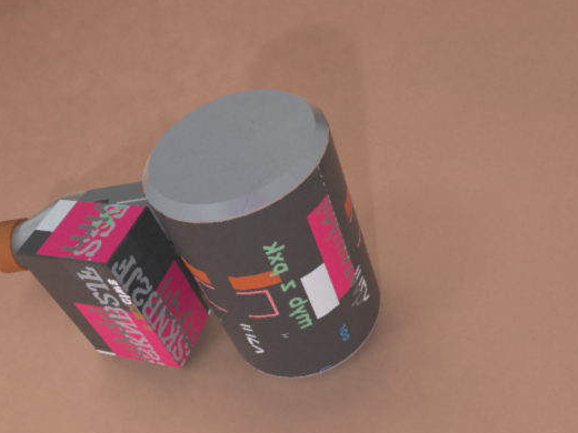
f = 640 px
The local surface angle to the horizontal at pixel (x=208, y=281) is 89 degrees.
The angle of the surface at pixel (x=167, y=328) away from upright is 0 degrees.
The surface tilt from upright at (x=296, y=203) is 0 degrees.
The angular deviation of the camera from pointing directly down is 47 degrees.
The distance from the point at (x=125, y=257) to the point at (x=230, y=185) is 7cm.
